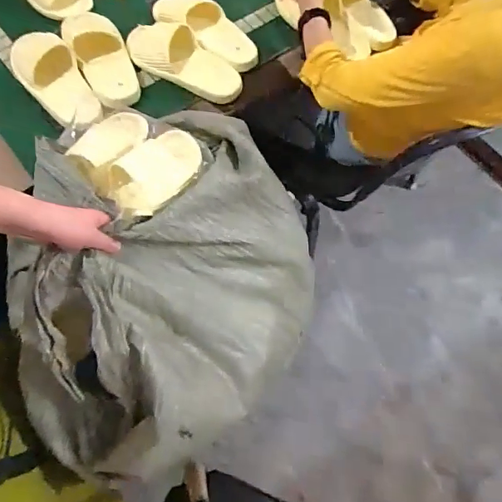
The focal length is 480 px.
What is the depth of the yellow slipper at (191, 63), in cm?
91.8
